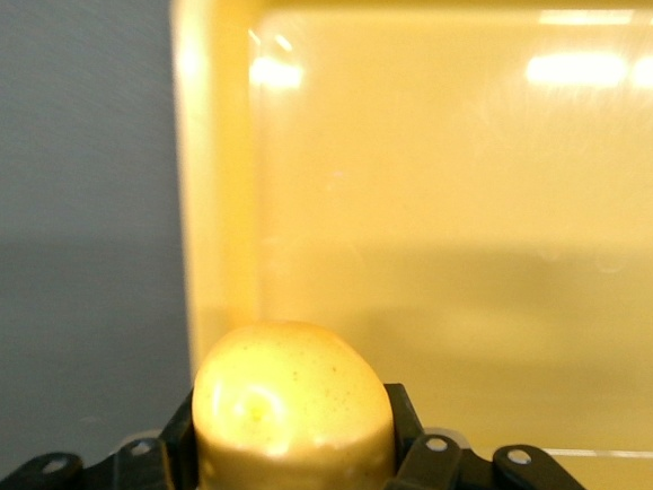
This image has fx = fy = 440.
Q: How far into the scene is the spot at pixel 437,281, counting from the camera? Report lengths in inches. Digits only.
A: 8.4
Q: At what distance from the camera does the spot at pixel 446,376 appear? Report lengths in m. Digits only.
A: 0.223
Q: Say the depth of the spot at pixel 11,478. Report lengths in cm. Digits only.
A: 9.9
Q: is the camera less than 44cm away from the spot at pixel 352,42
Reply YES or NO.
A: YES
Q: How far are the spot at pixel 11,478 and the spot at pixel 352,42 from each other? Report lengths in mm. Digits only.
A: 194
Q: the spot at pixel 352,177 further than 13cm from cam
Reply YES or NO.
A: YES
